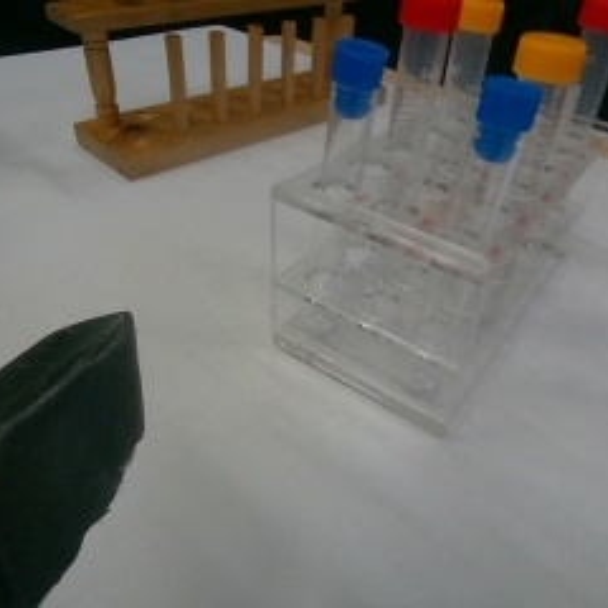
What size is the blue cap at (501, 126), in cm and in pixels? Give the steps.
Real span ~ 2.1 cm
Edges: (492, 159), (515, 79)
Apparent span = sqrt((515 - 492)**2 + (159 - 79)**2) = 83 px
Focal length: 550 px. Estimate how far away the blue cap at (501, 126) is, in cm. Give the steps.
Distance = focal length * real span / apparent span = 550 * 2.1 / 83 = 13.9 cm
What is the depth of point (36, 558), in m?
0.060
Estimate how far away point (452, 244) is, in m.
0.165
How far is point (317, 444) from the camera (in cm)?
19.2
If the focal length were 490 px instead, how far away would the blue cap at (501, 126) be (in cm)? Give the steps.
Distance = focal length * real span / apparent span = 490 * 2.1 / 83 = 12.4 cm
